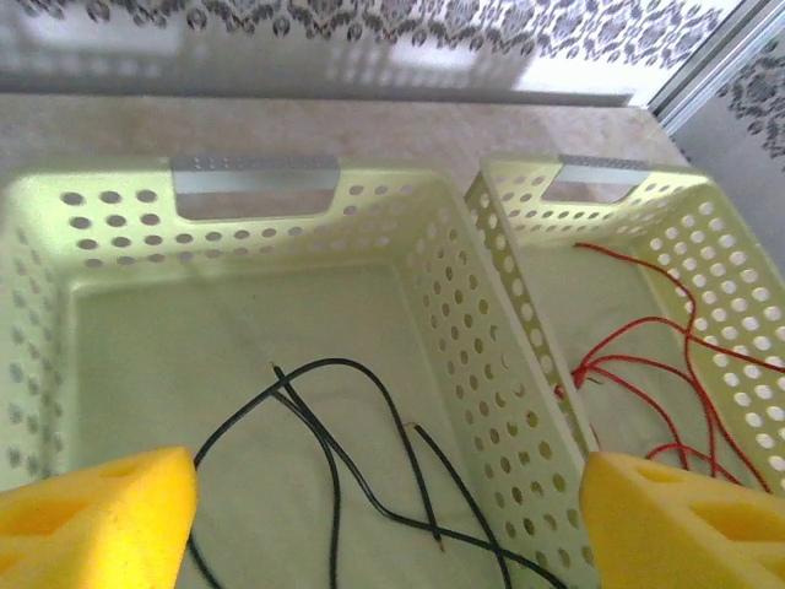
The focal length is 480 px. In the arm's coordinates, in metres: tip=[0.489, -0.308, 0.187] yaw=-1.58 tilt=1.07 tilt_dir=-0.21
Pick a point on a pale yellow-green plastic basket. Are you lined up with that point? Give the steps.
Pale yellow-green plastic basket: at (573, 295)
Going straight down, the gripper lands at: (267, 552)
Gap right in the picture ≈ 0.203 m
Gap up in the picture ≈ 0.180 m
Picture right, in the arm's axes = (cos(yaw), sin(yaw)) = (cos(-1.58), sin(-1.58)) = (-0.009, -1.000)
Picture up, in the arm's axes = (-sin(yaw), cos(yaw)) = (1.000, -0.009)
Move = gap right × picture right + gap up × picture up = 0.203 × (-0.009, -1.000) + 0.180 × (1.000, -0.009) = (0.178, -0.205) m
New position = tip + move = (0.489, -0.308) + (0.178, -0.205) = (0.667, -0.513) m
Length of the move = √(0.178² + (-0.205)²) = 0.271 m
Lined up (within 0.02 m)? 0.271 ≥ 0.02, so no
